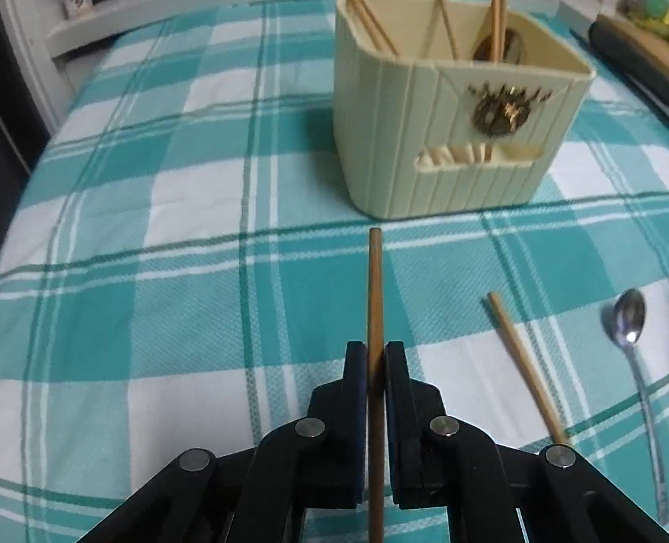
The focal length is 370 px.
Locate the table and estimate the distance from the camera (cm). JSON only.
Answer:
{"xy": [180, 233], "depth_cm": 25.6}

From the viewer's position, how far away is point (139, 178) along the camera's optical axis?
0.286 meters

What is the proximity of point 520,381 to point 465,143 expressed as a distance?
0.146 metres

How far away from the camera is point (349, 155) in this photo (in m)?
0.246

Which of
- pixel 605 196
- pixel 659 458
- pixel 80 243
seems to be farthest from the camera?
pixel 605 196

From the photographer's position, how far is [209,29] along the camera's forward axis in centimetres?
45.5

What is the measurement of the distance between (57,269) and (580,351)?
15.26 inches

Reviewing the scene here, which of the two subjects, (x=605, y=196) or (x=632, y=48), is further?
(x=632, y=48)

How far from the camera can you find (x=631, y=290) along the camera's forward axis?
196 mm

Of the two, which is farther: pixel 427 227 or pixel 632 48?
pixel 632 48

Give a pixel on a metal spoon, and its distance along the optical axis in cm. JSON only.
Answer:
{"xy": [630, 319], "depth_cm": 19.5}

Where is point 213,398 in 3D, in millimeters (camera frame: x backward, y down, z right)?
(-195, 71, -69)

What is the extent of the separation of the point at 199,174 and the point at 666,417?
405mm

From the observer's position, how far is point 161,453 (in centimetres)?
17.7

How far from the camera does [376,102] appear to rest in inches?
7.22

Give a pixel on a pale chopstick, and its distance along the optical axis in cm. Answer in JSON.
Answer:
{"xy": [526, 365], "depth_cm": 19.7}

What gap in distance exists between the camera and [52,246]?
0.249 m

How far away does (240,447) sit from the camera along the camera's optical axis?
181 mm

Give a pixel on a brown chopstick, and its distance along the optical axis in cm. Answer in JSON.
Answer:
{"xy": [374, 281], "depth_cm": 14.3}

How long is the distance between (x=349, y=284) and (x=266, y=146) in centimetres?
15.0

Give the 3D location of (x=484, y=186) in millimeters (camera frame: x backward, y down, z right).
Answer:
(-243, -60, 105)

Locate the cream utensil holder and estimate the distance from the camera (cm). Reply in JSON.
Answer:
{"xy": [452, 123], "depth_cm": 19.1}
